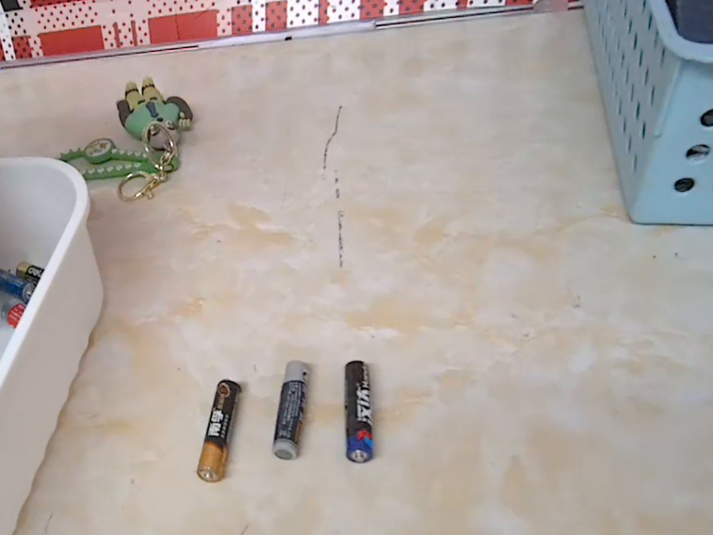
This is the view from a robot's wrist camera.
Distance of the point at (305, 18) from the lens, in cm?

Approximately 58.3 centimeters

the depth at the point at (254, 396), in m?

Approximately 0.278 meters

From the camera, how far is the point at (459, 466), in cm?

Approximately 25.6 centimeters

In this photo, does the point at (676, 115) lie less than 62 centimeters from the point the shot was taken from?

Yes

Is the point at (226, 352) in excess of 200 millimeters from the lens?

Yes

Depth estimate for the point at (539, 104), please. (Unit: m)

Approximately 0.435 meters

